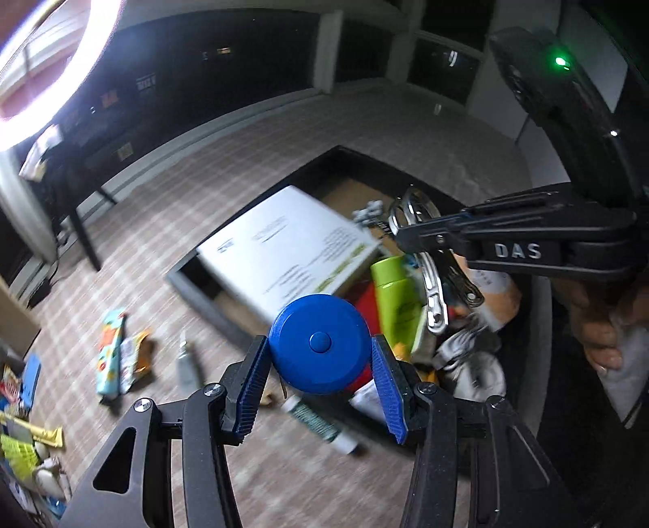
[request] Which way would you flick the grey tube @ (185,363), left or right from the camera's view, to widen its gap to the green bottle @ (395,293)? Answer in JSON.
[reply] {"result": "left"}
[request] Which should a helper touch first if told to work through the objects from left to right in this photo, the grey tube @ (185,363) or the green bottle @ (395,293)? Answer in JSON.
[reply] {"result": "the grey tube"}
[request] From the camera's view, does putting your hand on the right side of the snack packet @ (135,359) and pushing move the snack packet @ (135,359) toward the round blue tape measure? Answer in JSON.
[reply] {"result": "no"}
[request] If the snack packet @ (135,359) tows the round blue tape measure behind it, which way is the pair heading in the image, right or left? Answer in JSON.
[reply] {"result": "left"}
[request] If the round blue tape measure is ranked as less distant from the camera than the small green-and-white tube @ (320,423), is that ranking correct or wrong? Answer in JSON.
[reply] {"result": "correct"}
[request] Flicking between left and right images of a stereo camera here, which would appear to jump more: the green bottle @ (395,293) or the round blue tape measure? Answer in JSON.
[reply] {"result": "the round blue tape measure"}
